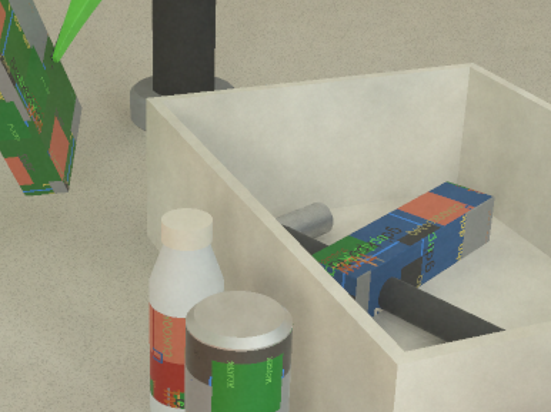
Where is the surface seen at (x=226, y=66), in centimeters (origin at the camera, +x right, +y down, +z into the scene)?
(-5.9, -16.8, 133.8)

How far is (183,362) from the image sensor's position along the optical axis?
2.191 ft

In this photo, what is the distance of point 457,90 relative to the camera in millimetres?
980

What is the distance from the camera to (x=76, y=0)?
87.1 cm

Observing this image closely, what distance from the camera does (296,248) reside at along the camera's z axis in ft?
2.131

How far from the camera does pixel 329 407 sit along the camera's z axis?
627 mm

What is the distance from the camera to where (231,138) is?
0.908 m

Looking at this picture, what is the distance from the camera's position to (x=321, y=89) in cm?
92.4

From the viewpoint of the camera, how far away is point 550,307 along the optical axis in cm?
83.6

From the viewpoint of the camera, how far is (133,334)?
2.573 ft

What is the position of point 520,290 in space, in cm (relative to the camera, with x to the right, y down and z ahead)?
(18.5, 6.4, 85.8)
